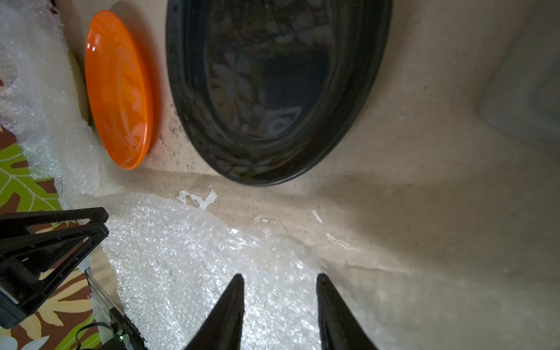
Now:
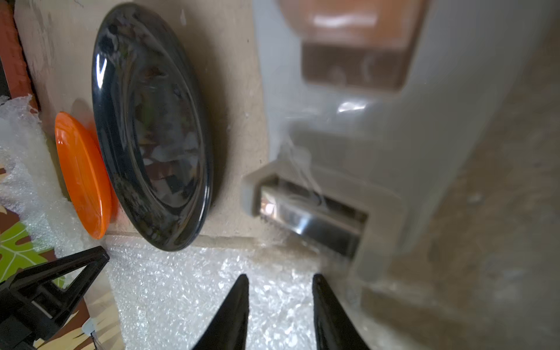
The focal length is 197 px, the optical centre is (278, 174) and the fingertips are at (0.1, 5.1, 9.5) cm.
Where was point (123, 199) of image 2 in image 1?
[188, 119]
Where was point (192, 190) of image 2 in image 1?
[307, 107]
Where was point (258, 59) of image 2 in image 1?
out of view
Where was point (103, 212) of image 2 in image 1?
[147, 137]
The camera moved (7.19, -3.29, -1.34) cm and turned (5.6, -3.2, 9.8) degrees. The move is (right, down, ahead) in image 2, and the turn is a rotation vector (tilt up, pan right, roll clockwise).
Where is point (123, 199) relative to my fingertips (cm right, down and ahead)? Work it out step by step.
Same point in image 1: (188, 119)
Lens distortion: small
Without the rotation = (188, 119) rotated by (-5.6, 3.2, -9.8) degrees = (196, 155)
Parallax in x = 196 - 123 = 73 px
Pixels from centre = 196 - 278 = -82 px
Depth = (focal length × move right - pixels from centre × move ahead) / parallax = (197 × 7.19 - (-82) × (-1.34)) / 73 = (1416.43 - 109.88) / 73 = 1306.55 / 73 = 17.9 cm
Right of the camera ≈ -14.1 cm
Down from the camera ≈ 2.1 cm
Offset = (right, down, depth) - fingertips = (-14.1, 2.1, 17.9) - (0.1, 5.1, 9.5) = (-14.2, -3.0, 8.4) cm
Between the fingers? no
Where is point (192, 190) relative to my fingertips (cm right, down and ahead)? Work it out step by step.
Same point in image 1: (307, 107)
Lens distortion: small
Without the rotation = (307, 107) rotated by (-5.6, 3.2, -9.8) degrees = (307, 123)
Parallax in x = 307 - 192 = 115 px
Pixels from centre = 307 - 278 = 29 px
Depth = (focal length × move right - pixels from centre × move ahead) / parallax = (197 × 7.19 - 29 × (-1.34)) / 115 = (1416.43 - (-38.86)) / 115 = 1455.29 / 115 = 12.7 cm
Right of the camera = (x - centre x) × depth / focal length = (192 - 278) × 12.7 / 197 = -5.5 cm
Down from the camera = (y - centre y) × depth / focal length = (190 - 174) × 12.7 / 197 = 1.0 cm
Offset = (right, down, depth) - fingertips = (-5.5, 1.0, 12.7) - (0.1, 5.1, 9.5) = (-5.6, -4.1, 3.2) cm
Between the fingers? no
